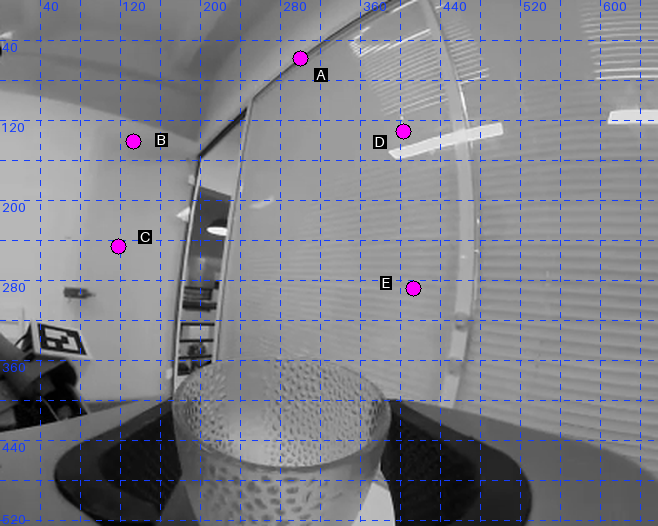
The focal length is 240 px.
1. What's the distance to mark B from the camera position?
~1.492 m.
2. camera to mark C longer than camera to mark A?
Yes.
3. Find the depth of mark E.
~0.602 m.
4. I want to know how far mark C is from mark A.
~1.765 m.
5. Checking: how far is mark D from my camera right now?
~0.676 m.
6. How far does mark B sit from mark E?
~2.251 m.
